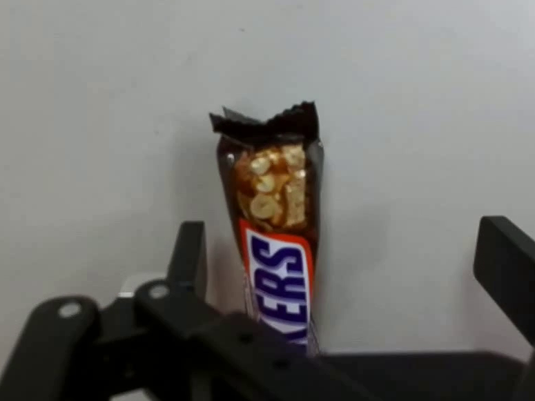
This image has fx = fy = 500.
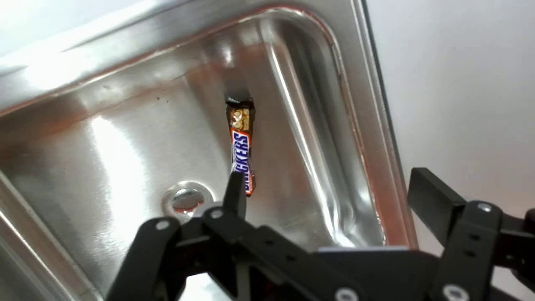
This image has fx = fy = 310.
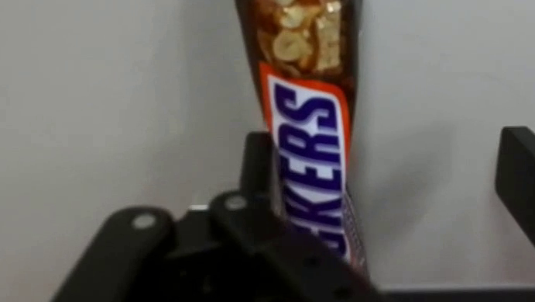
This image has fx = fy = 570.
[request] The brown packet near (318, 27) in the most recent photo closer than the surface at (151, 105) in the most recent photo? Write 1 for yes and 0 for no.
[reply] 1
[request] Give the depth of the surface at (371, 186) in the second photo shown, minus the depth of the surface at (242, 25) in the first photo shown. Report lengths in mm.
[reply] 147mm
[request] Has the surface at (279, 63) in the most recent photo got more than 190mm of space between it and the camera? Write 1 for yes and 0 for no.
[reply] 0
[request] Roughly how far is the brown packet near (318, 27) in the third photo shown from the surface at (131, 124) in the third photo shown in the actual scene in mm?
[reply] 66mm
